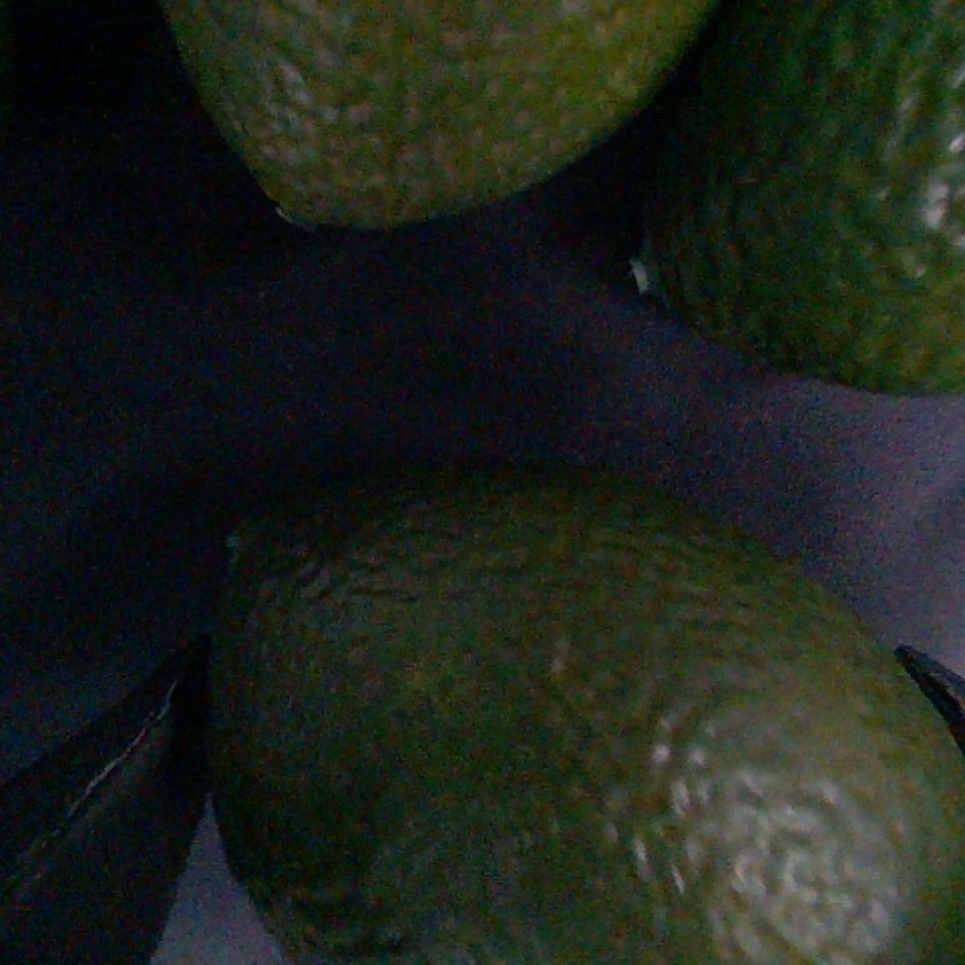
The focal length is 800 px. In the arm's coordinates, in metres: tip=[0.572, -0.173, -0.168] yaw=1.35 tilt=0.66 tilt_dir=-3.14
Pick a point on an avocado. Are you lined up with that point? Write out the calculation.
Avocado: pixel (586, 724)
Where the gripper would land if it went straight down: (548, 671)
Gap right in the image ≈ 0.006 m
Gap up in the image ≈ -0.001 m
Image right, in the arm's axes = (cos(yaw), sin(yaw)) = (cos(1.35), sin(1.35)) = (0.219, 0.976)
Image up, in the arm's axes = (-sin(yaw), cos(yaw)) = (-0.976, 0.219)
Move = gap right * image right + gap up * image up = 0.006 * (0.219, 0.976) + (-0.001) * (-0.976, 0.219) = (0.002, 0.006) m
Goal = tip + move = (0.572, -0.173) + (0.002, 0.006) = (0.574, -0.167) m
Distance to move = sqrt(0.002^2 + 0.006^2) = 0.006 m
Lined up (within 0.02 m)? 0.006 < 0.02, so yes
